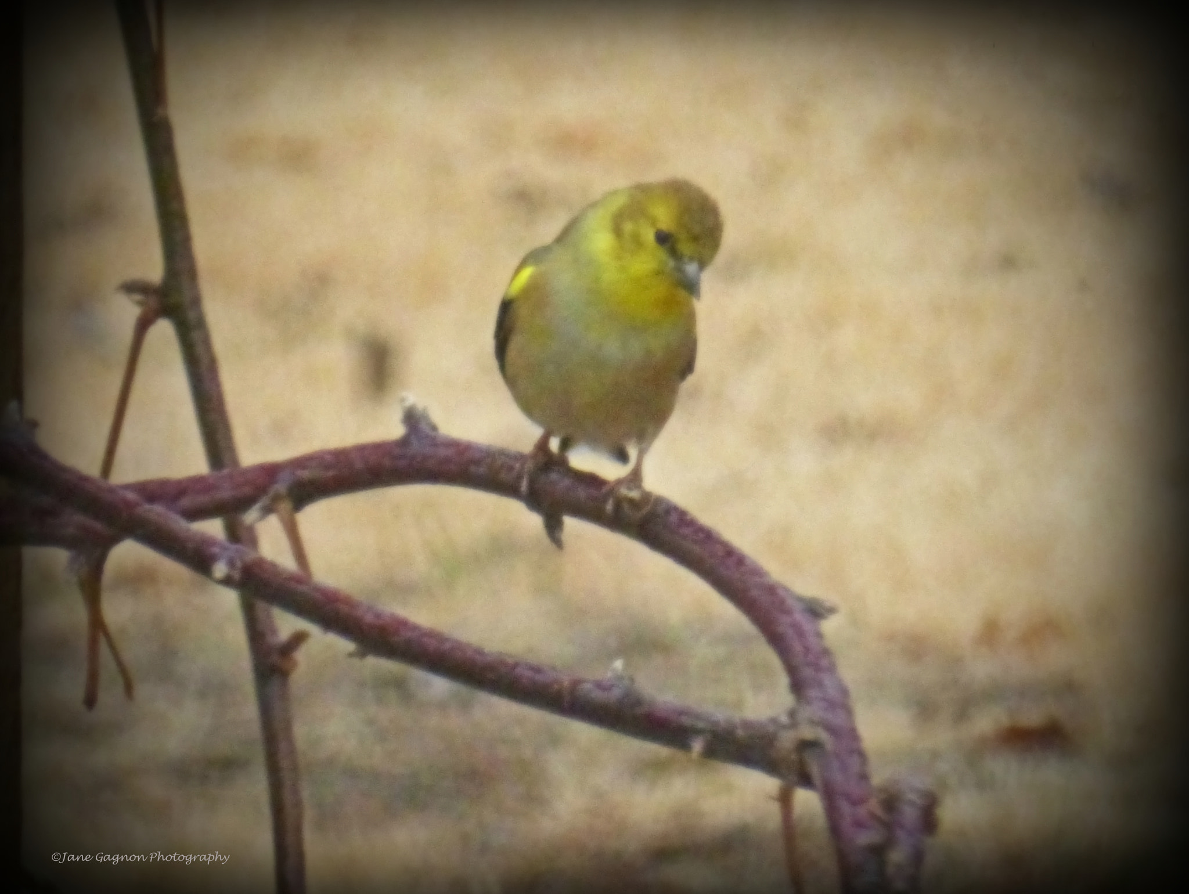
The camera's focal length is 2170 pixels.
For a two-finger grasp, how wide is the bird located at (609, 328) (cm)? 6 centimeters
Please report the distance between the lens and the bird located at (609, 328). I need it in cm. 61 centimeters
